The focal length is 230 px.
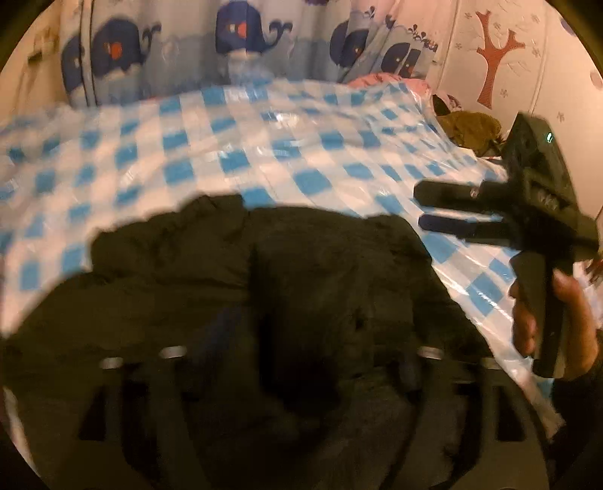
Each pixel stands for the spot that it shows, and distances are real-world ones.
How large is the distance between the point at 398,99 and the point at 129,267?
1.050 m

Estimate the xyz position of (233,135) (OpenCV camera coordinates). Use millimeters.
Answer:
(-139, -235, 444)

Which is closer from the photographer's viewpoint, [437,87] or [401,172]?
[401,172]

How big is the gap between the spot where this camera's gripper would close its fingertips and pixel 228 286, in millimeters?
106

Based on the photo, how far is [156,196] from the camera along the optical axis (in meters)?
0.335

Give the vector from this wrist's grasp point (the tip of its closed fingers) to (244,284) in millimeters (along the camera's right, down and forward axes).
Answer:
(-51, 1, 85)

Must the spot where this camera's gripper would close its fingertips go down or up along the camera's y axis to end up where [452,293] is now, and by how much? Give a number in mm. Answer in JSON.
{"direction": "down", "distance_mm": 32}

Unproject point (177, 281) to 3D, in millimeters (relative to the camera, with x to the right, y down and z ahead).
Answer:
(-122, 35, 212)

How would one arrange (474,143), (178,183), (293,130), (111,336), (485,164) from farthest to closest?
(474,143) → (485,164) → (293,130) → (178,183) → (111,336)

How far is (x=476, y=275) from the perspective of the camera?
294mm

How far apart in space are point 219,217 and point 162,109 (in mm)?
391

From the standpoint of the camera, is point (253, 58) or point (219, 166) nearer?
point (219, 166)

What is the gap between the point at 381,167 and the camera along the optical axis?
0.492 meters

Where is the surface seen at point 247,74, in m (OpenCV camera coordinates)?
(-0.163, -0.546, 0.580)

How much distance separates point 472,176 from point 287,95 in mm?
650

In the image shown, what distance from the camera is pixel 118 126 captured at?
376 mm

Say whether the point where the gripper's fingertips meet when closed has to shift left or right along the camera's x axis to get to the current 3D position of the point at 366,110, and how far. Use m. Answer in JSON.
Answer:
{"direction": "right", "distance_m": 0.247}

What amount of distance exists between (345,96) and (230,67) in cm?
40.4

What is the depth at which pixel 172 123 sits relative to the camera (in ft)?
1.353

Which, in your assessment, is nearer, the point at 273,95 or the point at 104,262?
the point at 104,262

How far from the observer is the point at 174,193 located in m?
0.346

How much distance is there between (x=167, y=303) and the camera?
19.3cm

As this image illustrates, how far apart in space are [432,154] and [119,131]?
90.1cm

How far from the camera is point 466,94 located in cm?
92.7

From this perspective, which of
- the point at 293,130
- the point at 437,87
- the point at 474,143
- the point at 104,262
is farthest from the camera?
the point at 437,87

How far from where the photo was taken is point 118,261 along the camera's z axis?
0.226 meters

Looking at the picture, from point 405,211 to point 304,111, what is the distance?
350 millimetres
